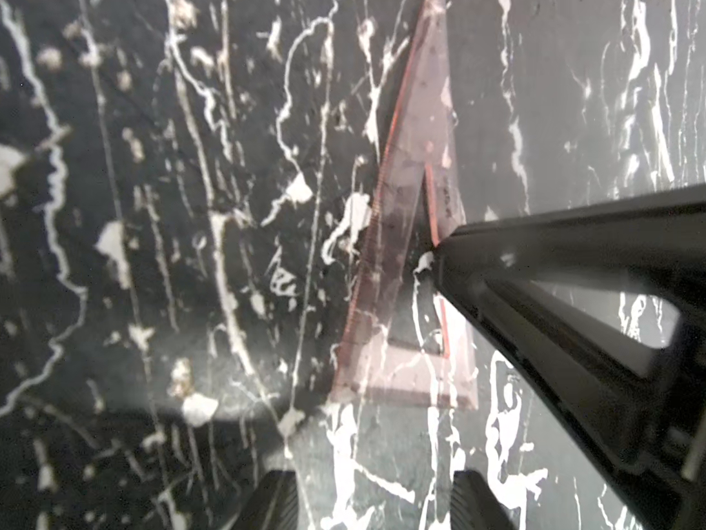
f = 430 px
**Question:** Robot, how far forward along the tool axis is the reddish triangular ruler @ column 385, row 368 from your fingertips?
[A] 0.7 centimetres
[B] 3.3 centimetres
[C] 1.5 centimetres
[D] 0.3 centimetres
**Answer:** [B]

